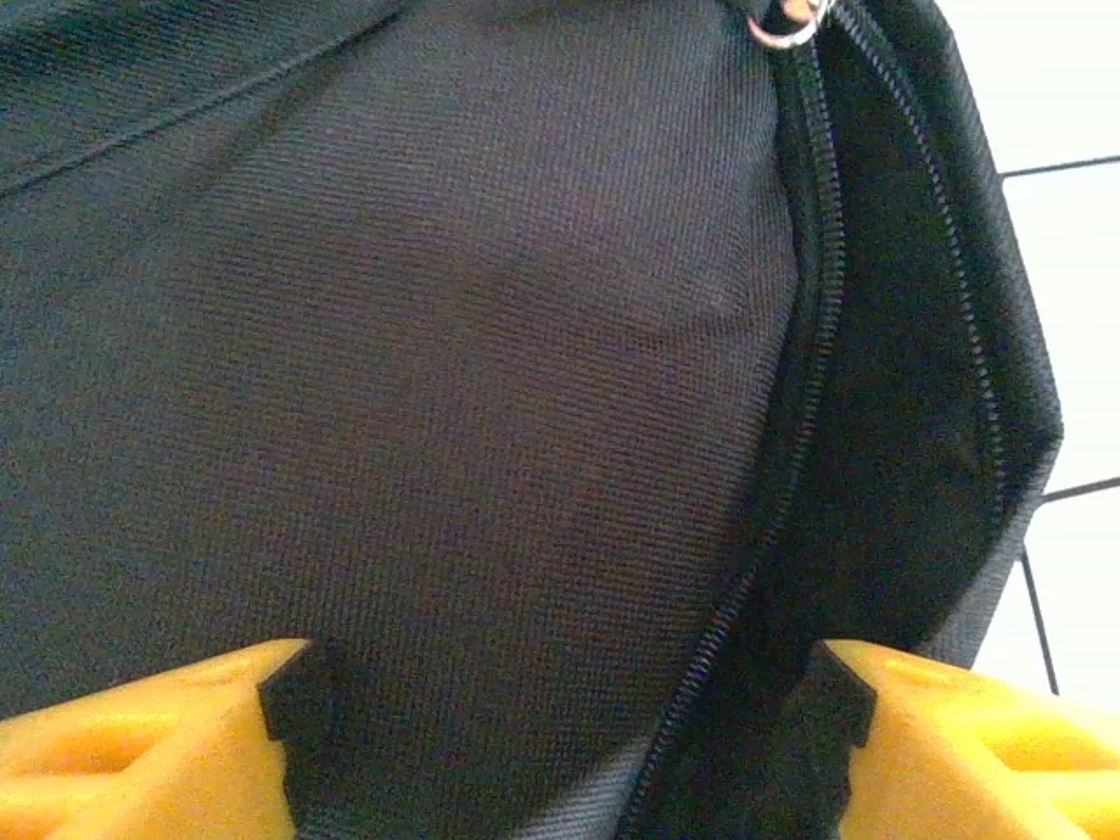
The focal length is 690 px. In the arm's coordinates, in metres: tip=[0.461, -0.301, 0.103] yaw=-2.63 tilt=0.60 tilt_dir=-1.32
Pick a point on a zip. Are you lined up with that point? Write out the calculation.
Zip: pixel (809, 387)
Where the gripper would land if lowered straight down: (553, 657)
Gap right in the image ≈ 0.042 m
Gap up in the image ≈ 0.042 m
Image right, in the arm's axes = (cos(yaw), sin(yaw)) = (cos(-2.63), sin(-2.63)) = (-0.872, -0.490)
Image up, in the arm's axes = (-sin(yaw), cos(yaw)) = (0.490, -0.872)
Move = gap right × image right + gap up × image up = 0.042 × (-0.872, -0.490) + 0.042 × (0.490, -0.872) = (-0.016, -0.057) m
Target = tip + move = (0.461, -0.301) + (-0.016, -0.057) = (0.445, -0.358) m
Length of the move = √((-0.016)² + (-0.057)²) = 0.059 m
Lined up (within 0.02 m)? 0.059 ≥ 0.02, so no
